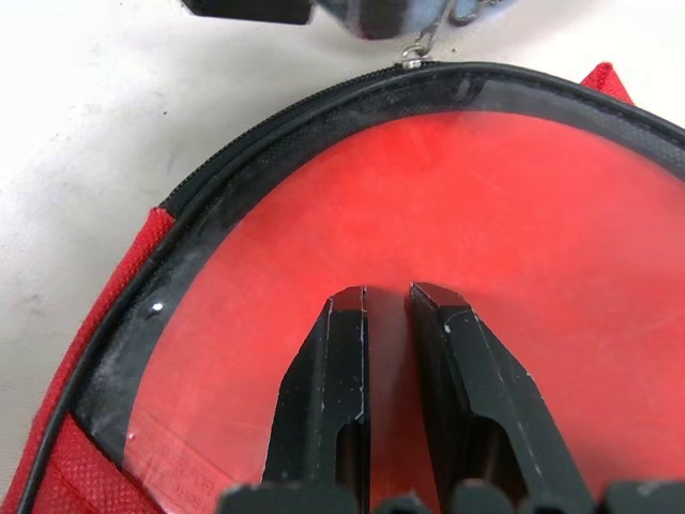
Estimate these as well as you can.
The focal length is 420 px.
Prompt: The red table tennis paddle at (x=514, y=213) — depth?
Response: 112mm.

Prompt: From this vantage point, how far off is the spot at (x=429, y=69)?
Response: 117mm.

Prompt: Check whether the spot at (x=675, y=79) lies at a greater depth than the case at (x=267, y=138).
Response: Yes.

Prompt: Find the depth of the spot at (x=318, y=221).
Response: 106mm.

Prompt: How much distance separates the camera from the spot at (x=319, y=265)?
Response: 103mm.

Prompt: Estimate the distance between the camera and the spot at (x=284, y=121).
Response: 112mm.

Prompt: Calculate the distance from the case at (x=267, y=138) to the red table tennis paddle at (x=514, y=213).
Response: 68mm.

Prompt: From this vantage point, how far off is the spot at (x=594, y=252)?
Response: 109mm.

